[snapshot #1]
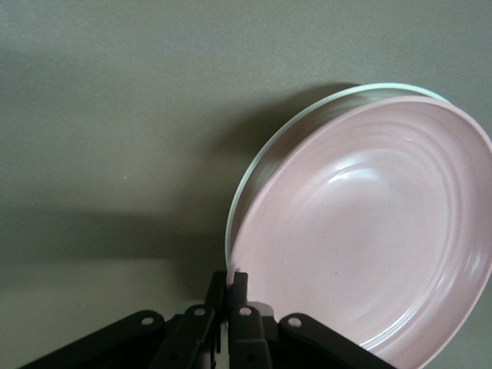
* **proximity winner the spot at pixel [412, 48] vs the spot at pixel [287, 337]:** spot at pixel [287, 337]
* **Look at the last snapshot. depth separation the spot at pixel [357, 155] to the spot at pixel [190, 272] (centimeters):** 3.8
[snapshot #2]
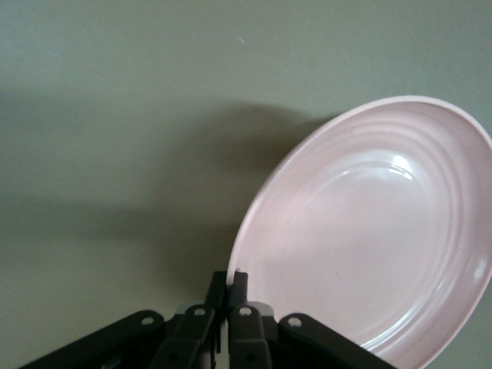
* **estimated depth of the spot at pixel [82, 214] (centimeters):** 24.7
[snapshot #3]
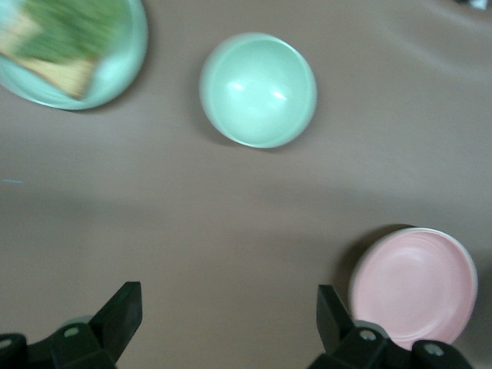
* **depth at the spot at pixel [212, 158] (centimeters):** 42.1
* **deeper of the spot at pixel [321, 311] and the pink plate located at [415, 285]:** pink plate located at [415, 285]
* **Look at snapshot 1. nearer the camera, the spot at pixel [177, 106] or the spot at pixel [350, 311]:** spot at pixel [177, 106]
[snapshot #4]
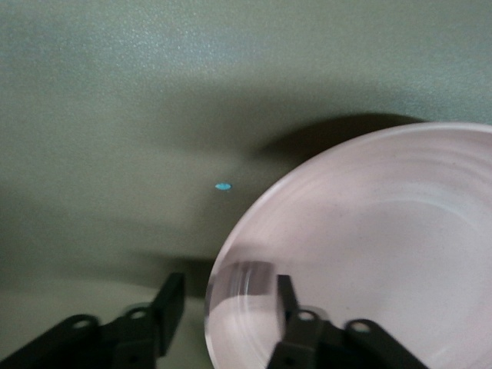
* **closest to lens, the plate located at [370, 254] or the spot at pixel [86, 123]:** spot at pixel [86, 123]
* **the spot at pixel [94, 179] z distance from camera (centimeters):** 14.6
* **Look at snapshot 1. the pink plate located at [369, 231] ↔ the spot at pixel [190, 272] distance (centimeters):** 12.0
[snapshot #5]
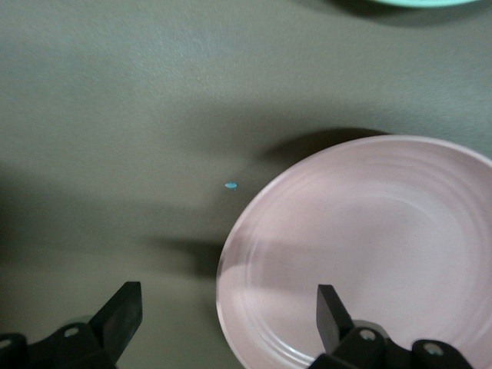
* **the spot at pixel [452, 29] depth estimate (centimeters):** 15.8
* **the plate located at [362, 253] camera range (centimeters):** 19.8
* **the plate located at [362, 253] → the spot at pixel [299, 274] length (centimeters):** 4.4
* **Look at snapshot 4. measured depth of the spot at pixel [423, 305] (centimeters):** 16.8
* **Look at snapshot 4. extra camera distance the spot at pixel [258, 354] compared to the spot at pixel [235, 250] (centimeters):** 2.5
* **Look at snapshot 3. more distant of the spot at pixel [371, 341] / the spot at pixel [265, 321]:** spot at pixel [265, 321]
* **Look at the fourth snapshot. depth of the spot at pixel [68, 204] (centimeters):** 15.0
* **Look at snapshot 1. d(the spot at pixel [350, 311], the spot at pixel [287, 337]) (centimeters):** 11.2
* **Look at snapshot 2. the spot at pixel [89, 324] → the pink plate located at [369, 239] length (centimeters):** 25.6
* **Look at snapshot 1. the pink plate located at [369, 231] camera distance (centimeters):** 18.6
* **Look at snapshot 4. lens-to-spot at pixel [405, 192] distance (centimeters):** 14.7
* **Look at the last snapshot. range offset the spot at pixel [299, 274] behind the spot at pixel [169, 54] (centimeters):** 3.9
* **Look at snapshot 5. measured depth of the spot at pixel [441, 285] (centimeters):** 20.4
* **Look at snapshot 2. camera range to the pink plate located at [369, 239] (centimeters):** 19.7
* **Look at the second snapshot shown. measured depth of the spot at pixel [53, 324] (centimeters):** 26.7
